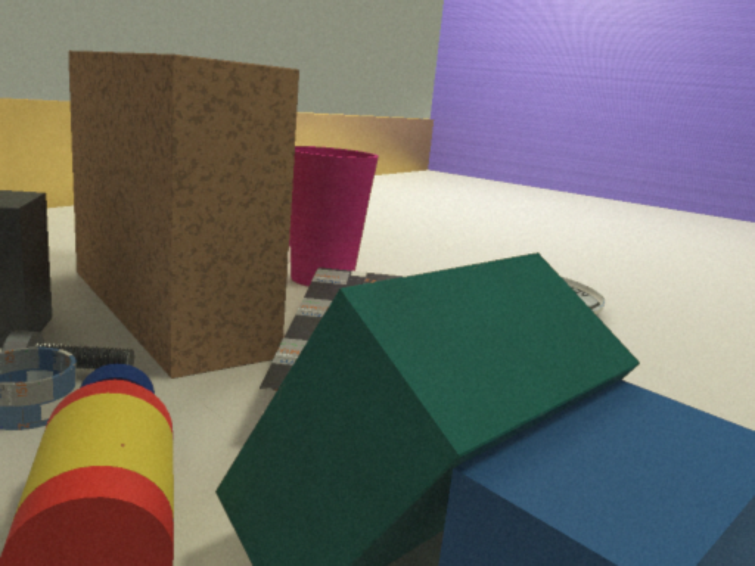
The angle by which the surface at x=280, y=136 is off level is 90 degrees.
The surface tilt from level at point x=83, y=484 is 4 degrees.
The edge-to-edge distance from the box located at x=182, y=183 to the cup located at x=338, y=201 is 73 mm.
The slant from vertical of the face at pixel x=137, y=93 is 0 degrees.
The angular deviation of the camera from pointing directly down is 74 degrees.
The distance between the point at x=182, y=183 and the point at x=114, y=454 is 157 mm.
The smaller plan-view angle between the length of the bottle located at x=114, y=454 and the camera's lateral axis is 73 degrees.
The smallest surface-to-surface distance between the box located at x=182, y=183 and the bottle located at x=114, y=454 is 61 mm.
